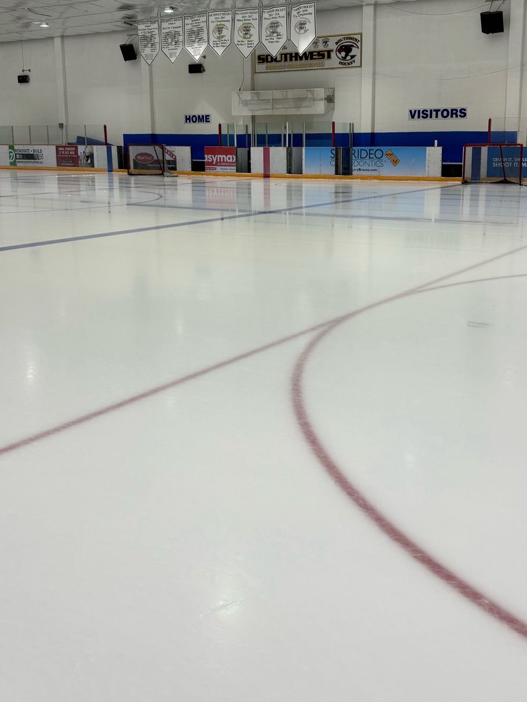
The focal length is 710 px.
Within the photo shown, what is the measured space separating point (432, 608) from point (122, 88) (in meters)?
27.0

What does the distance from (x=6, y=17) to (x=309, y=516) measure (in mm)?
25319

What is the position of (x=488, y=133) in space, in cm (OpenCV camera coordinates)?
(593, -571, 1820)

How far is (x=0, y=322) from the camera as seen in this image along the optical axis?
368cm

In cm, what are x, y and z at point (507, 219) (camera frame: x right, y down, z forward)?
(304, -163, 869)

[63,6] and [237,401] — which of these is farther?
[63,6]

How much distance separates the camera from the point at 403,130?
2056 centimetres

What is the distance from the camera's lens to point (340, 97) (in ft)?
70.1

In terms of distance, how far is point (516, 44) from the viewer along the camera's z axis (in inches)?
717

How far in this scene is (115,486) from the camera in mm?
1948

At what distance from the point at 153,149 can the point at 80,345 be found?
2066 cm

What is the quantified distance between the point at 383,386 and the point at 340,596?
4.36 feet

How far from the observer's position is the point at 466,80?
1936cm

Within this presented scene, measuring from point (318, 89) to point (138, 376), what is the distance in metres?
20.2

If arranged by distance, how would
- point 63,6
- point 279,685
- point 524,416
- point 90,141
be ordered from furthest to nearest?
point 90,141 > point 63,6 > point 524,416 > point 279,685

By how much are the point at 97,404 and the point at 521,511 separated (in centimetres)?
143

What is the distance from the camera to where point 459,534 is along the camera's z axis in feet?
5.62

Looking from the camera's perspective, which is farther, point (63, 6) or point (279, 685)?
point (63, 6)

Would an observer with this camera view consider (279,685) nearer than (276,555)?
Yes

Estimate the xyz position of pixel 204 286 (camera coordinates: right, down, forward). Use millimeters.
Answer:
(-374, -413, 4543)

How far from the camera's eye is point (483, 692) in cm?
123

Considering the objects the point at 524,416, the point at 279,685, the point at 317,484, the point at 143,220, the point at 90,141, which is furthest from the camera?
the point at 90,141

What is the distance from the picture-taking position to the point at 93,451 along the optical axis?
216cm
